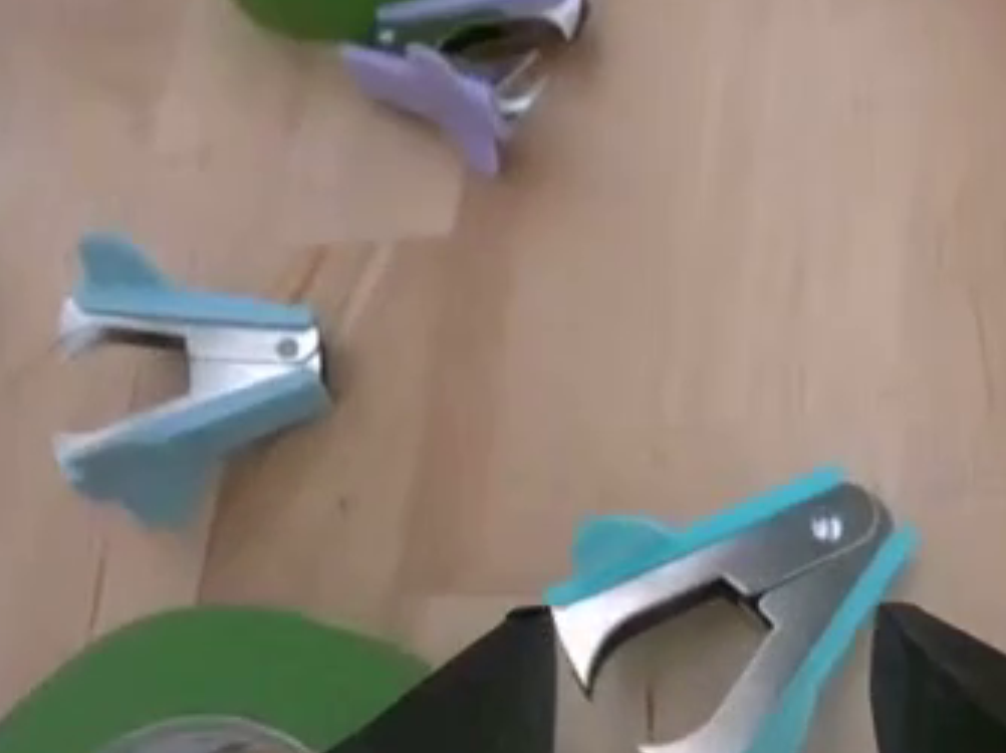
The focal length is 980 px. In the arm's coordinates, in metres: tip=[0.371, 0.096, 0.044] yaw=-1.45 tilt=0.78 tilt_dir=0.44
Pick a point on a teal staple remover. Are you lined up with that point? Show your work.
Teal staple remover: pixel (805, 540)
Going straight down, the gripper lands at: (783, 703)
Gap right in the image ~ 0.005 m
Gap up in the image ~ 0.026 m
Image right, in the arm's axes = (cos(yaw), sin(yaw)) = (cos(-1.45), sin(-1.45)) = (0.121, -0.993)
Image up, in the arm's axes = (-sin(yaw), cos(yaw)) = (0.993, 0.121)
Move = gap right * image right + gap up * image up = 0.005 * (0.121, -0.993) + 0.026 * (0.993, 0.121) = (0.026, -0.002) m
Goal = tip + move = (0.371, 0.096) + (0.026, -0.002) = (0.397, 0.094) m
Length of the move = sqrt(0.026**2 + (-0.002)**2) = 0.026 m
Lined up (within 0.02 m)? 0.026 >= 0.02, so no
